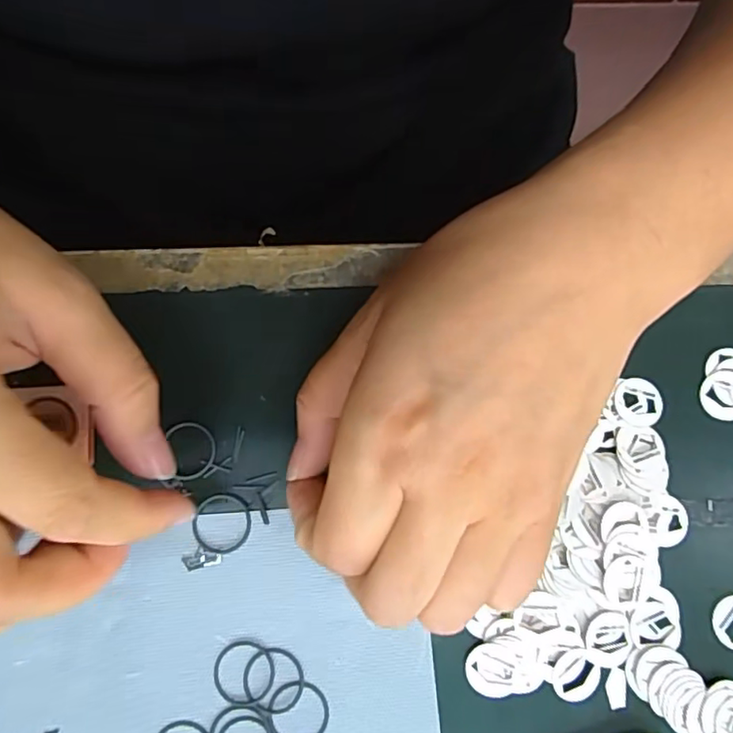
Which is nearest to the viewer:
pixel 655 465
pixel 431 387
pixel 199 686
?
pixel 431 387

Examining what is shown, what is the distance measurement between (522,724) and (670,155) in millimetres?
186

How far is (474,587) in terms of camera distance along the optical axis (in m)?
0.168

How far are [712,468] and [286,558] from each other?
157 millimetres

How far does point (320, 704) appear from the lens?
0.199m

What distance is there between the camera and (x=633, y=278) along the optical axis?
0.169 m

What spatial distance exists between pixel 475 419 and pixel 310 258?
105 mm

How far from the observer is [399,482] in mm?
153

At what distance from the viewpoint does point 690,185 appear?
16.6cm

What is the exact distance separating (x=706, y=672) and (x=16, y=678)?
0.237 m

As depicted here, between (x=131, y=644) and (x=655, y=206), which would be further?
(x=131, y=644)

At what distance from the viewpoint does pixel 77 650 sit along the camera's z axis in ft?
0.649

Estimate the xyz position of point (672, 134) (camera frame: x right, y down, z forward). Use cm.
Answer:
(8.2, -6.2, 16.6)

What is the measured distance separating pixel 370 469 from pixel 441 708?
4.12 inches

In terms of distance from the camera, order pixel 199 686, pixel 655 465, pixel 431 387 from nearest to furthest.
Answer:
pixel 431 387, pixel 199 686, pixel 655 465

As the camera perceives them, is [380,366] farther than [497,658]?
No

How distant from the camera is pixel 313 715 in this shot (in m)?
0.198

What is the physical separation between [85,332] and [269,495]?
87mm

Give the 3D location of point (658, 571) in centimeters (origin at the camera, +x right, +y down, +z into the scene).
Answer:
(10.1, 7.2, 21.1)

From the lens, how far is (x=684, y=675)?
0.677 feet

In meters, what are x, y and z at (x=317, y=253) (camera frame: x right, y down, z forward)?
(-0.019, -0.043, 0.228)

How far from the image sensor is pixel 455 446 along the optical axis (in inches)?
5.93

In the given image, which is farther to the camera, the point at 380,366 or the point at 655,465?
the point at 655,465
